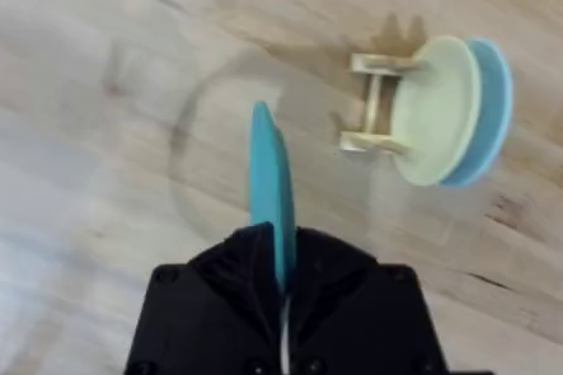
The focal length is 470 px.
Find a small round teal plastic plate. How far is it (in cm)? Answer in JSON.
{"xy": [486, 143], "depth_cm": 32.6}
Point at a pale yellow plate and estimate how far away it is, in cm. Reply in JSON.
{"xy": [439, 97], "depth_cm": 35.1}
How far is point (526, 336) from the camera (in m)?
0.497
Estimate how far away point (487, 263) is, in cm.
47.1
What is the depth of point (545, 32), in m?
0.420
